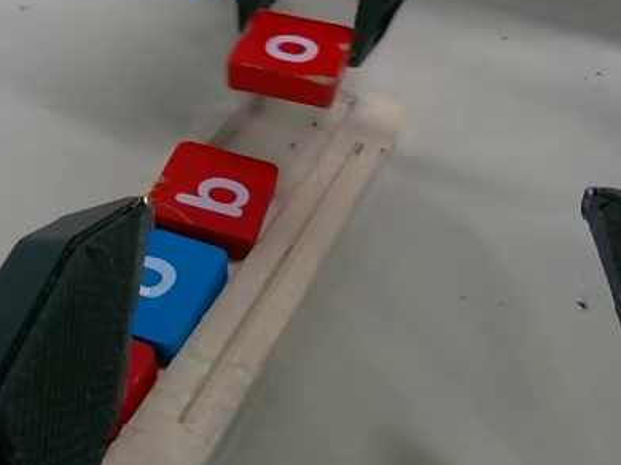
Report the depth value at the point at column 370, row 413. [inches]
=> 5.5 in
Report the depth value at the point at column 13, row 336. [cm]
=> 6.3 cm
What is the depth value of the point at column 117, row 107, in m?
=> 0.217 m
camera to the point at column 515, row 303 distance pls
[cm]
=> 16.5 cm
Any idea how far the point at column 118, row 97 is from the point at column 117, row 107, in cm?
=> 0.6 cm
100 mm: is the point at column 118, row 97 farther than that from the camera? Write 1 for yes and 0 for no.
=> 1
